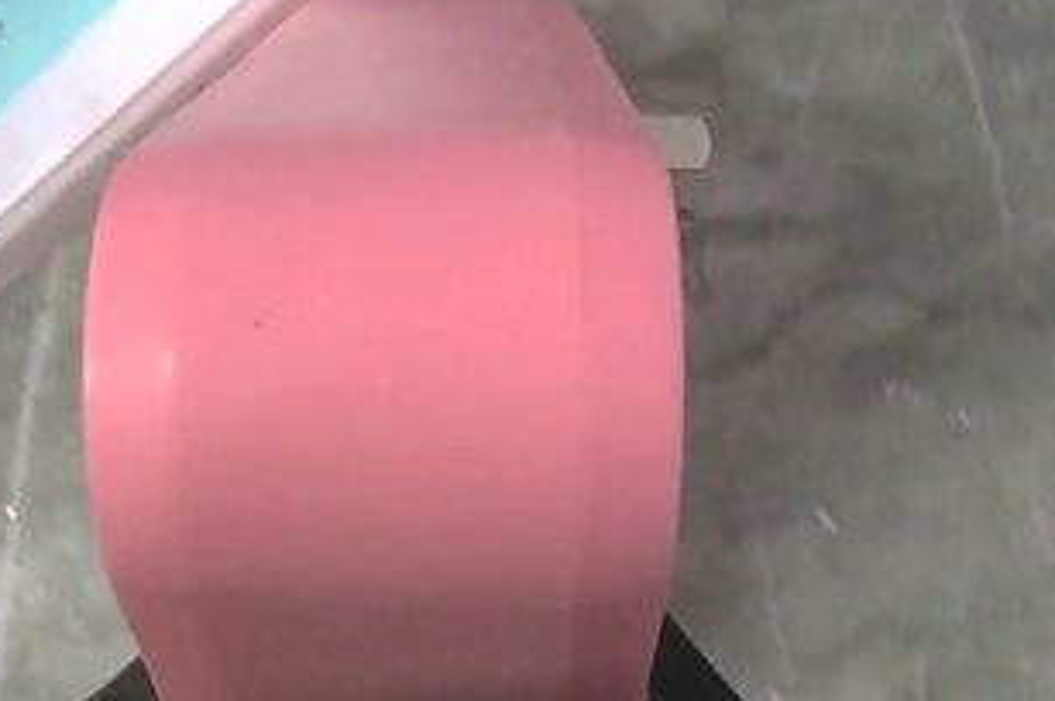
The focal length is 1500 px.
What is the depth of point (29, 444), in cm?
23.3
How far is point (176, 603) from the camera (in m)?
0.090
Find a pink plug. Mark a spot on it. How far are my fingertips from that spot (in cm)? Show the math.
Where the fingertips would meet: at (443, 613), depth: about 14.9 cm
Pink plug: at (386, 400), depth: about 8.3 cm
Ahead = object depth - fingertip depth = 8.3 - 14.9 = -6.6 cm
Right of the fingertips: about -0.1 cm
Down from the fingertips: about -2.0 cm
Straight-line distance = sqrt(ahead^2 + right^2 + down^2) = sqrt((-6.6)^2 + (-0.1)^2 + (-2.0)^2) = 6.9 cm
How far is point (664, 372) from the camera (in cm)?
8.4
